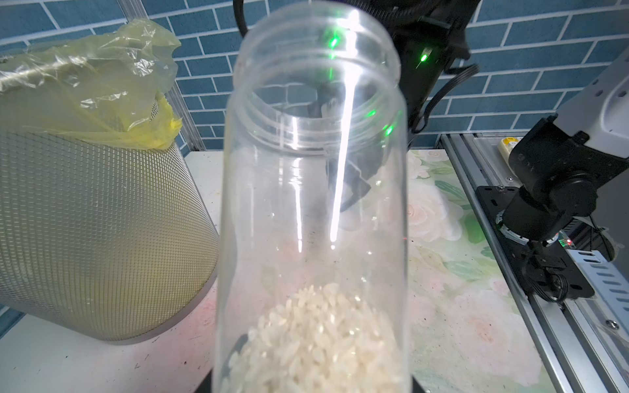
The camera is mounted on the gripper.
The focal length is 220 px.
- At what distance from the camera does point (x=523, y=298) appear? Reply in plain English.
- Point (x=523, y=298) is at a depth of 0.284 meters.
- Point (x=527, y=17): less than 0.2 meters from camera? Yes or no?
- No
